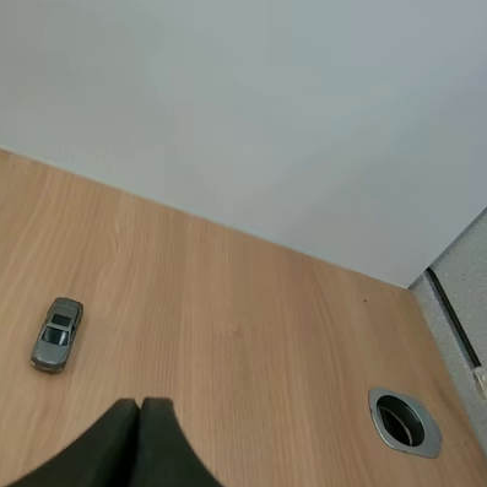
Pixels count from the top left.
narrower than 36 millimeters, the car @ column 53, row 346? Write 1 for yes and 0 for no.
1
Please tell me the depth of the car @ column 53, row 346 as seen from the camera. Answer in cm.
About 35.6 centimeters.
